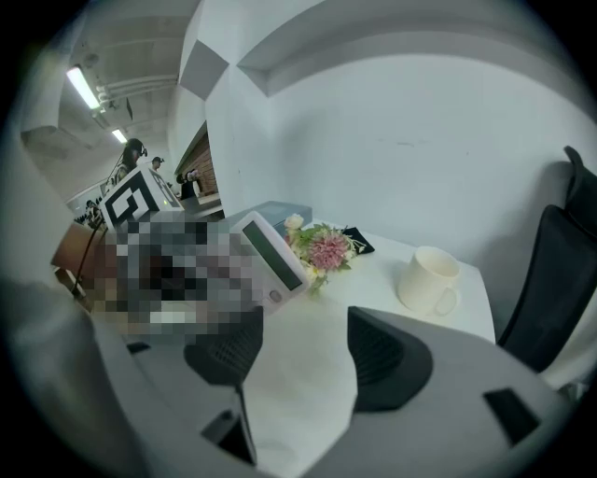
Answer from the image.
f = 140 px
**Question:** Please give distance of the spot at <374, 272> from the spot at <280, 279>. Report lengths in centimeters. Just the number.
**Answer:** 22.7

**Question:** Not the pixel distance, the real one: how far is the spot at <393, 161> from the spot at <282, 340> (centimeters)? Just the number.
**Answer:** 50.2

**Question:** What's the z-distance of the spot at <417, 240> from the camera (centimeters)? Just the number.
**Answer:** 36.4

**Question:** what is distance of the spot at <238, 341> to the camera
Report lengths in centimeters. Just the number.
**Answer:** 6.2

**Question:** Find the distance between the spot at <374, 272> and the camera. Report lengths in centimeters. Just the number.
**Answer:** 28.9

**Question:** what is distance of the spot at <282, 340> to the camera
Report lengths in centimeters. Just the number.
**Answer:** 18.4

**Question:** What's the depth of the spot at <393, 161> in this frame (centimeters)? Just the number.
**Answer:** 33.7

